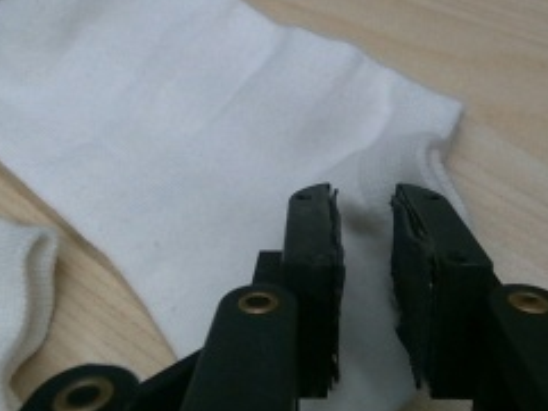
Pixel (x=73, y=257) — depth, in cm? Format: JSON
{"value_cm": 12.5}
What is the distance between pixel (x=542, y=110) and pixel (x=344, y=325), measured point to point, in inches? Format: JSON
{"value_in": 3.3}
